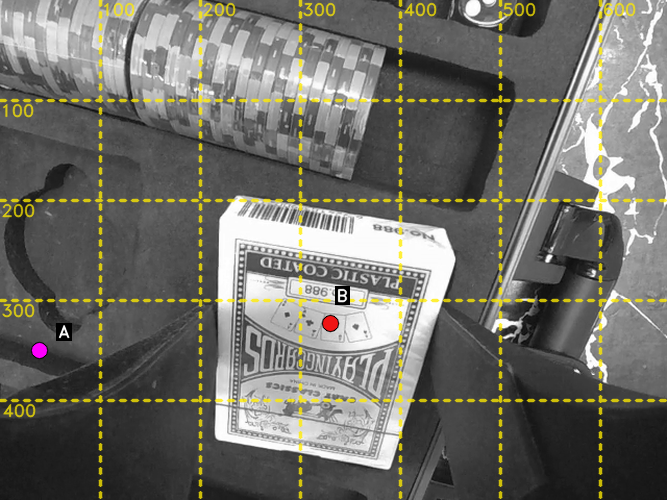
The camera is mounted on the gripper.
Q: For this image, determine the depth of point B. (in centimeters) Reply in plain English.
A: 13.3 centimeters, roughly.
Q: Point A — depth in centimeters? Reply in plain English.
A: 18.4 centimeters from the camera.
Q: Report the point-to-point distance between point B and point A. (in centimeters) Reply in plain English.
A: I'd say 13.3 centimeters.
